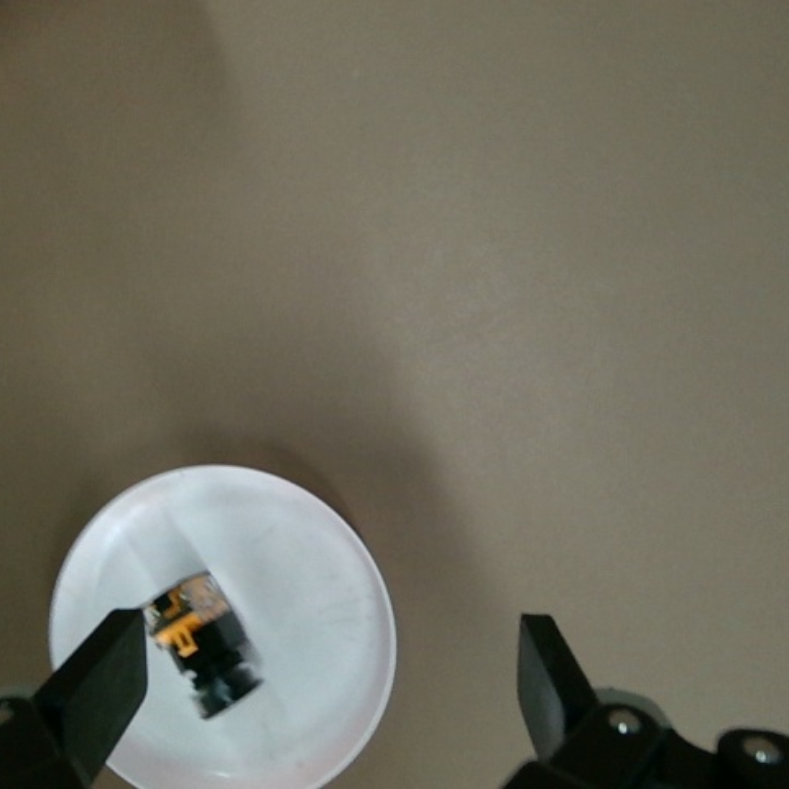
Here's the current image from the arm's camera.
Can you say whether the gripper must move left to come in line with the switch, which is not moving?
yes
Would translating the plate at pixel (x=303, y=576) in the image's +x direction increase its horizontal distance from the gripper?
no
Does moving the gripper forward 300 mm result in the fingertips passing the plate at pixel (x=303, y=576)?
yes
Should the gripper go up or down in the frame to approach the switch?
down
